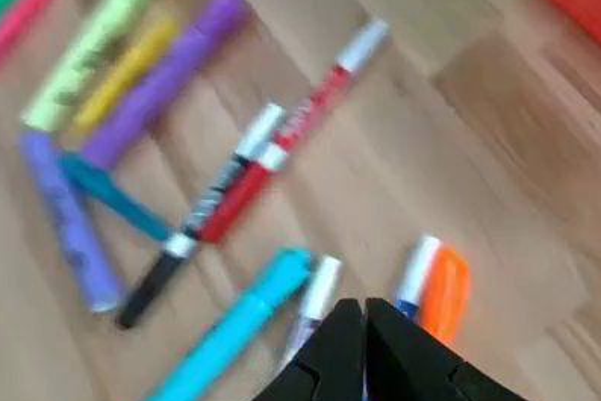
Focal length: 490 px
distance from fingertips to the orange marker @ (447, 294)? Answer in millimeters.

103 millimetres.

How deep is the purple marker @ (144, 105) relative to the fingertips, in the gripper's pointing direction? Answer in millimeters.

175 millimetres.

In gripper-forward terms, how far away is the teal highlighter @ (285, 273) from the tips? Answer in millimeters.

107 millimetres.

Give me the in-plane correction for aiming the gripper at the purple marker @ (144, 105). Answer in millimeters.

Left 104 millimetres; up 29 millimetres.

Sideways adjustment for the teal highlighter @ (285, 273)? Answer in millimeters.

Left 26 millimetres.

